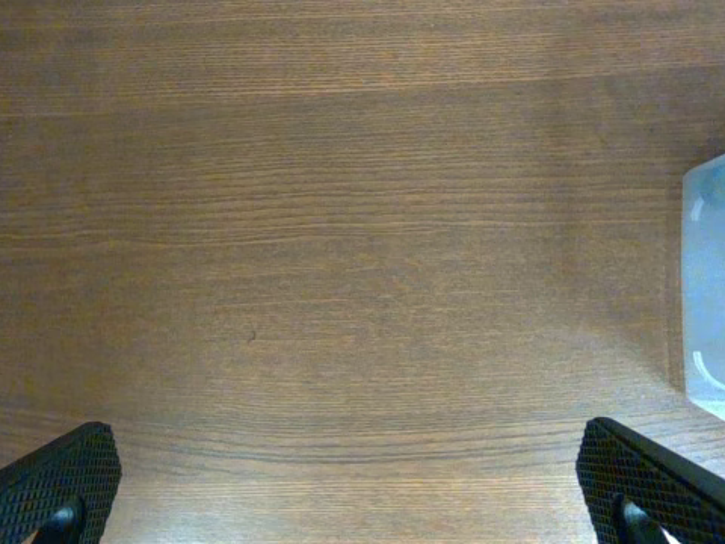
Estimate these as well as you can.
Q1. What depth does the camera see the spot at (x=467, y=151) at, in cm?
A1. roughly 35.0 centimeters

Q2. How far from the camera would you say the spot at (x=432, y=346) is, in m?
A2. roughly 0.350 meters

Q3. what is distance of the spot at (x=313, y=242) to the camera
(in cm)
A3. roughly 35.4 centimeters

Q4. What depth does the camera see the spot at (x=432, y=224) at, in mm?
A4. roughly 350 millimeters

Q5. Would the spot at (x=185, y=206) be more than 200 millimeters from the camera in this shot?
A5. yes

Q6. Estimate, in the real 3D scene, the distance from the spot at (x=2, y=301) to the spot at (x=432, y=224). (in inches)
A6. roughly 12.9 inches

